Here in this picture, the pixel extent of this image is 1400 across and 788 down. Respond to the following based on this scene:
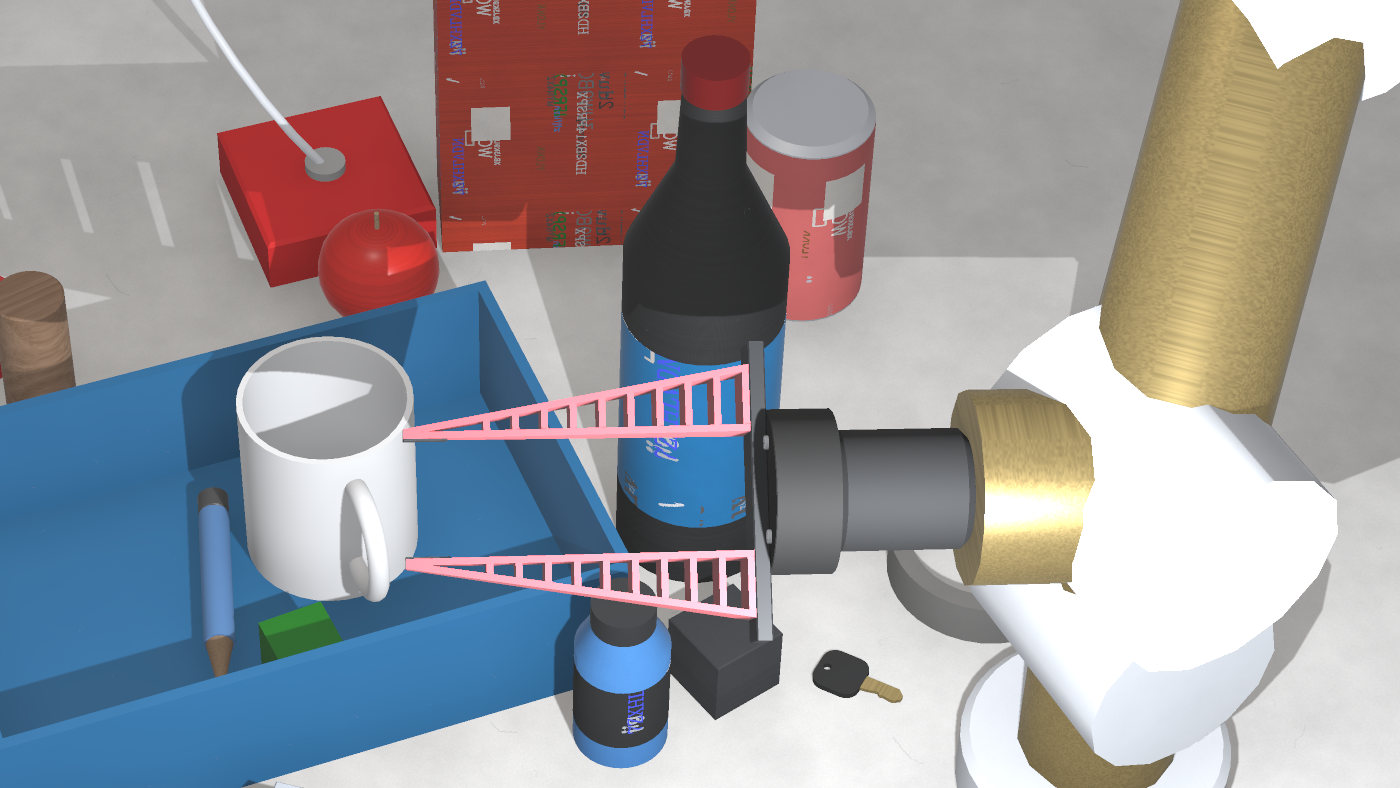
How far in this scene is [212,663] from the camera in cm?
172.8

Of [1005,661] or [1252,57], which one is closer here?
[1252,57]

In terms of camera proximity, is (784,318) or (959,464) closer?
(959,464)

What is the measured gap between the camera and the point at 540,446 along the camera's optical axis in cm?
177.9

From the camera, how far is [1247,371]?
1.334 m

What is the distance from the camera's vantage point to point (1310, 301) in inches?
76.27

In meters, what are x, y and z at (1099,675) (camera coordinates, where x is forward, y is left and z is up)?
(1.565, -0.169, -0.119)

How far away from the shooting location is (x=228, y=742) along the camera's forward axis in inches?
65.63

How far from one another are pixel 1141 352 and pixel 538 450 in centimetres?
51.0

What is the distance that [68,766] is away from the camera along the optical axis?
5.364 ft

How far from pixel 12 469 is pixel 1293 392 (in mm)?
643

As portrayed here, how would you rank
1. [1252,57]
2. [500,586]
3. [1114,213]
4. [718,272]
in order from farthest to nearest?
[1114,213]
[500,586]
[718,272]
[1252,57]

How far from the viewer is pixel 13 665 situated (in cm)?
173.5

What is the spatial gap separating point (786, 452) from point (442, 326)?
0.528m

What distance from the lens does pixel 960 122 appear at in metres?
2.025

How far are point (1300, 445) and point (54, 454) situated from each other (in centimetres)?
61.8

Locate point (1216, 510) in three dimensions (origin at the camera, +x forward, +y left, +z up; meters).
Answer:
(1.299, -0.181, -0.041)
